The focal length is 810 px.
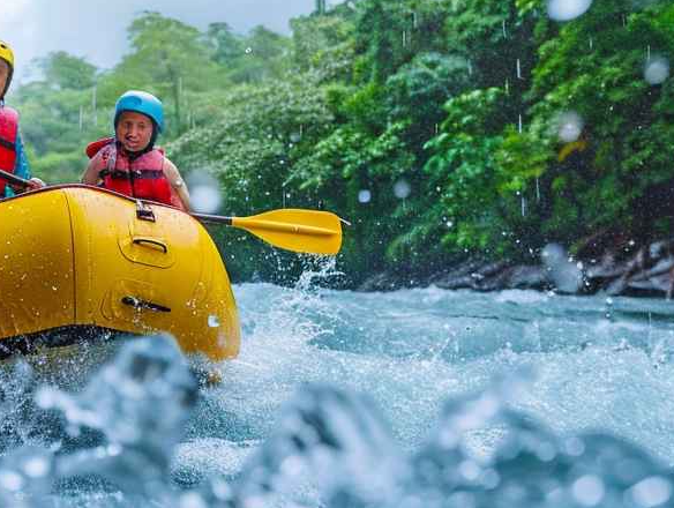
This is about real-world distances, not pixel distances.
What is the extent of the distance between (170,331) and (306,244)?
1457 millimetres

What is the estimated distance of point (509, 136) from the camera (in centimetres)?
1346

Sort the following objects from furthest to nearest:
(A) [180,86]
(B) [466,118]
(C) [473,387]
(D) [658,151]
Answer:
(A) [180,86] → (B) [466,118] → (D) [658,151] → (C) [473,387]

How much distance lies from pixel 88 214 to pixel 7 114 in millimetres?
1786

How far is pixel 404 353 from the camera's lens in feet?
17.6

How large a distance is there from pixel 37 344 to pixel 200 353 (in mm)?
754

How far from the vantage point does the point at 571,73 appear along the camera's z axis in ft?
43.2

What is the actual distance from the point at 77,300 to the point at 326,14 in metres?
22.1

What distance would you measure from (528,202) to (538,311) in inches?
179

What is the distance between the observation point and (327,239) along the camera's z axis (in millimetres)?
4745

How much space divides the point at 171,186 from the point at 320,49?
54.1ft

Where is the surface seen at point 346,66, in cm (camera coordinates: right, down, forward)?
(14, -406, 1795)

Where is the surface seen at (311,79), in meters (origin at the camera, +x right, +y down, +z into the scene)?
(-0.65, -3.91, 18.39)

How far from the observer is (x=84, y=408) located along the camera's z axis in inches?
48.2

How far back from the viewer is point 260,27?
35720mm

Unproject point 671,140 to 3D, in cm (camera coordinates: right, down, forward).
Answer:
(427, -148, 1157)

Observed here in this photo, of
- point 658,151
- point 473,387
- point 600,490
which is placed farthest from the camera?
point 658,151

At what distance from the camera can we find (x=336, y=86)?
1759 centimetres

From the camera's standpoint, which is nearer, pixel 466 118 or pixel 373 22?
pixel 466 118

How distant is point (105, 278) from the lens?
123 inches

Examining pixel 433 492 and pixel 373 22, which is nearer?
pixel 433 492

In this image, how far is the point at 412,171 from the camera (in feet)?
50.2

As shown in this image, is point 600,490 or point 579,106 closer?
point 600,490
